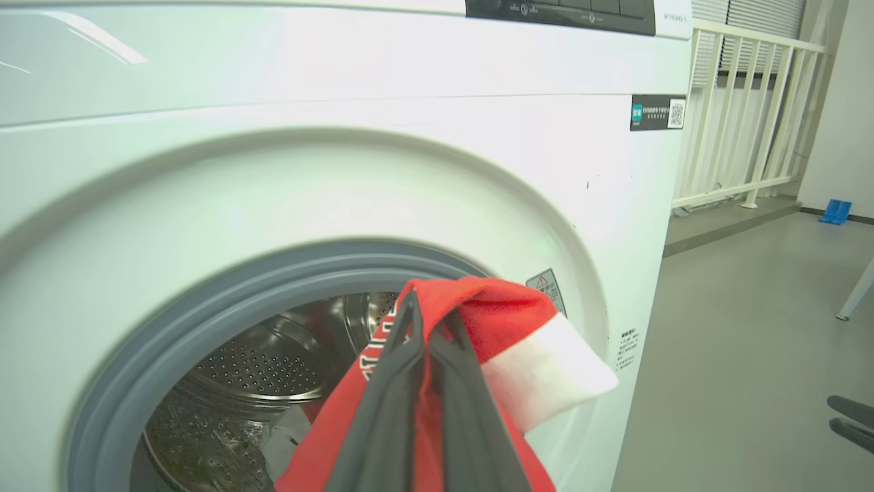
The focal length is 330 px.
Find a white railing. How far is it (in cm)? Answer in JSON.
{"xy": [744, 116], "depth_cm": 130.7}
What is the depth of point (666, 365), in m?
0.899
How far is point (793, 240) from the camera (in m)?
1.449
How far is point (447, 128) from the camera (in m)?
0.174
